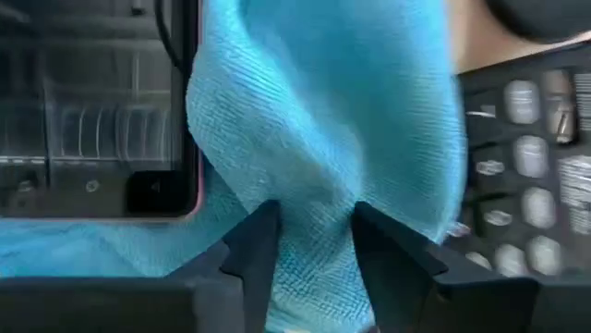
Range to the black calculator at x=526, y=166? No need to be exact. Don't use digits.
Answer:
One hundred nineteen millimetres.
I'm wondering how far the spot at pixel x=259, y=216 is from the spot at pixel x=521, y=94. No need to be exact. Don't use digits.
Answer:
One hundred ten millimetres.
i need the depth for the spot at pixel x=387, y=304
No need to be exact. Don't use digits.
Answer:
Seventy-eight millimetres.
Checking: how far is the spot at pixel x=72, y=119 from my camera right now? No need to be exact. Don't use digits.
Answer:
One hundred seven millimetres.
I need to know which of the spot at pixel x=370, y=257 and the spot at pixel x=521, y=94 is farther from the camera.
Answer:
The spot at pixel x=521, y=94.
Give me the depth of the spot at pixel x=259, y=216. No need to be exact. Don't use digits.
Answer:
Eighty-nine millimetres.
